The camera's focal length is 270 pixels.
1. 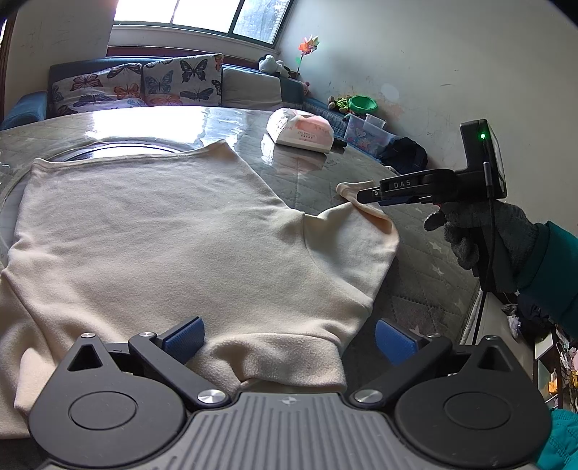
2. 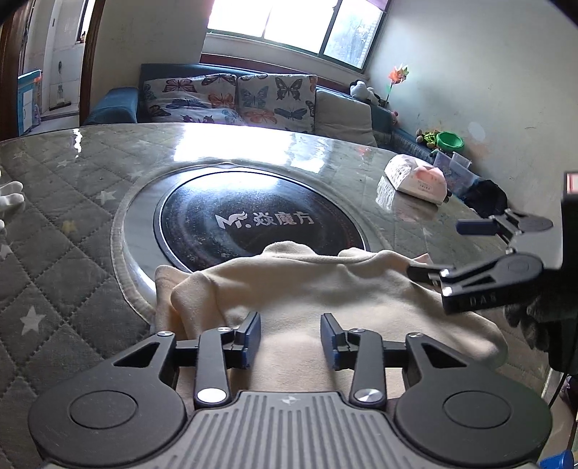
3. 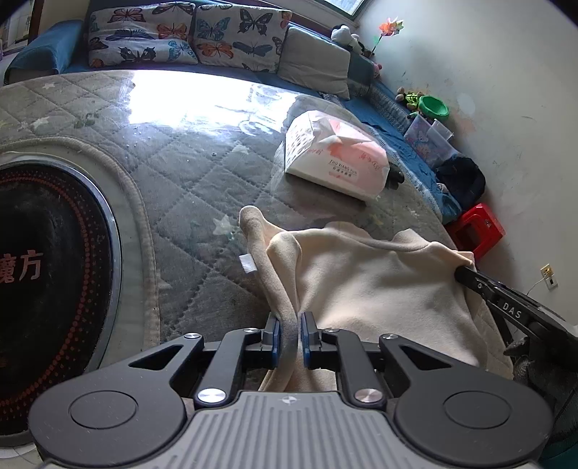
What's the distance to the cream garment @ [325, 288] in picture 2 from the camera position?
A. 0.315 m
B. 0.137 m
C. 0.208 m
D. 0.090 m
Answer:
C.
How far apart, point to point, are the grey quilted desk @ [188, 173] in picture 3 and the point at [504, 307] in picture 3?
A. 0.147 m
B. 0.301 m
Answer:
B.
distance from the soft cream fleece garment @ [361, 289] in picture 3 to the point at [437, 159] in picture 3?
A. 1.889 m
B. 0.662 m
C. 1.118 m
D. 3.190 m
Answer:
A.
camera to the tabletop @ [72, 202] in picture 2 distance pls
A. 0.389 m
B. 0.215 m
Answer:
B.
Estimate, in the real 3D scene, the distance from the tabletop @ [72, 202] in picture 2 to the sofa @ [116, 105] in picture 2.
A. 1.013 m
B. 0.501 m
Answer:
A.
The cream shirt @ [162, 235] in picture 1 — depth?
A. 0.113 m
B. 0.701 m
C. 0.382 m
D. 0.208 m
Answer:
D.
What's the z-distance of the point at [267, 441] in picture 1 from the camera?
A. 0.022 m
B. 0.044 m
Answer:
B.
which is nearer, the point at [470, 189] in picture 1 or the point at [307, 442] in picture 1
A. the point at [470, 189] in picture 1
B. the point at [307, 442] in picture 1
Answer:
B.
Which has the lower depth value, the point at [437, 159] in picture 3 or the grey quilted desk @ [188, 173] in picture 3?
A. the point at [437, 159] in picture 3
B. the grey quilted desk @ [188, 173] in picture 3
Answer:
B.
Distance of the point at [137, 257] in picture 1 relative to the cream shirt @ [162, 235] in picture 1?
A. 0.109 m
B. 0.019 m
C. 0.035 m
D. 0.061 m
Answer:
C.
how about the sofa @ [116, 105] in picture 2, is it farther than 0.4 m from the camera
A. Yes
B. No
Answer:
A.
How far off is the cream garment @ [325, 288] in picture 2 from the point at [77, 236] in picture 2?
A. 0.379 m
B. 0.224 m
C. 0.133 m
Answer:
B.
